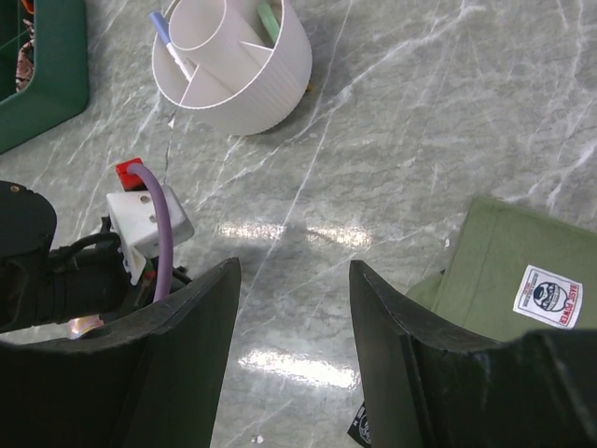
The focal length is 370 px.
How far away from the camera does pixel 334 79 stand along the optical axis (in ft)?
1.294

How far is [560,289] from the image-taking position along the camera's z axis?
0.907ft

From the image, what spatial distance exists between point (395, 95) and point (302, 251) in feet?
0.597

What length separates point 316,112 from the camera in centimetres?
39.6

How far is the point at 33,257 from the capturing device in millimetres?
218

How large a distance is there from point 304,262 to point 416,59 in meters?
0.232

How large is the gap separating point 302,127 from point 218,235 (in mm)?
154

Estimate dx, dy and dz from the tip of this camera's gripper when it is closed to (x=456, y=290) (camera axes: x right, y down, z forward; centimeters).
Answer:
(12.8, 3.7, 14.7)

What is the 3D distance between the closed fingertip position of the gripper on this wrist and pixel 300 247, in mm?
229

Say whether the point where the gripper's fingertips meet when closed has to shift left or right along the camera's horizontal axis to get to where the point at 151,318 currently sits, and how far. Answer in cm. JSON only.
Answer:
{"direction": "left", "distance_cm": 3.1}

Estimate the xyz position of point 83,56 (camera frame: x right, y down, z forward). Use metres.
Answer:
(-0.338, -0.252, 0.552)

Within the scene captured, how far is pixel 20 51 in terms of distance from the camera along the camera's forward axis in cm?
51.6

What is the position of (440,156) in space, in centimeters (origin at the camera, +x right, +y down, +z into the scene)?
(12.6, -6.1, 34.0)

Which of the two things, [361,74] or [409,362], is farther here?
[361,74]

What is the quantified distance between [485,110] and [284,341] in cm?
29.1

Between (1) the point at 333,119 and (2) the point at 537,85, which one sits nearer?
(2) the point at 537,85

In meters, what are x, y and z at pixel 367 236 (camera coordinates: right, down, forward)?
(0.060, 0.014, 0.353)

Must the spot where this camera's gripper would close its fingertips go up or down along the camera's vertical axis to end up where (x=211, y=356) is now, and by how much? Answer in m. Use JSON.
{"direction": "down", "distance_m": 0.021}

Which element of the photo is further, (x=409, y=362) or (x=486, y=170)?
(x=486, y=170)

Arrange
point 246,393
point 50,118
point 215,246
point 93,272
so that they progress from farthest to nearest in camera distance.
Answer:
1. point 50,118
2. point 215,246
3. point 246,393
4. point 93,272

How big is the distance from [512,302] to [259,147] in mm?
292

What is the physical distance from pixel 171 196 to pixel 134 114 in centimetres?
30.5

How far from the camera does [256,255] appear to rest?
39.6 cm

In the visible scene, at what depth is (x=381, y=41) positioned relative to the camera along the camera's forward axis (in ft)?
1.251

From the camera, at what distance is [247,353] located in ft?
1.254

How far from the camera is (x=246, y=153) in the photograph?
0.423 m

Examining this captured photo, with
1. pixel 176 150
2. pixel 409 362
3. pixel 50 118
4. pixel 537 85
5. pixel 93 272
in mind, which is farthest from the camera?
pixel 50 118
